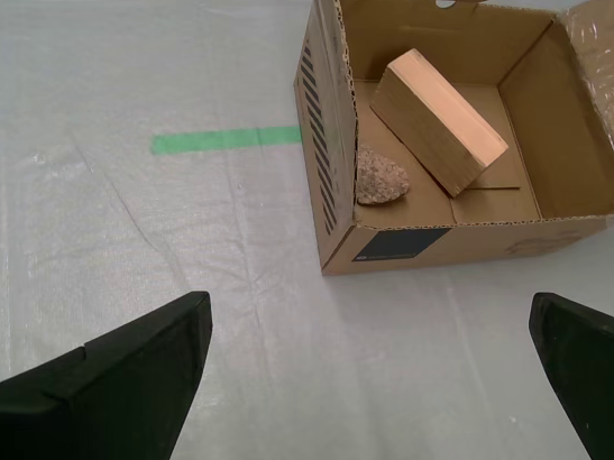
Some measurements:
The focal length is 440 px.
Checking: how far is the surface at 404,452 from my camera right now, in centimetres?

About 32.9 centimetres from the camera.

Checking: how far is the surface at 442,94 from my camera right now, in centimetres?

About 37.6 centimetres from the camera.

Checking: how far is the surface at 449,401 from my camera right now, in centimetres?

About 34.8 centimetres from the camera.

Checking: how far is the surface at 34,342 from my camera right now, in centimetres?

About 31.8 centimetres from the camera.

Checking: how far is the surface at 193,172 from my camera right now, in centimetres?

About 38.6 centimetres from the camera.

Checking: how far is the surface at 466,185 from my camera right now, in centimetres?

About 38.6 centimetres from the camera.

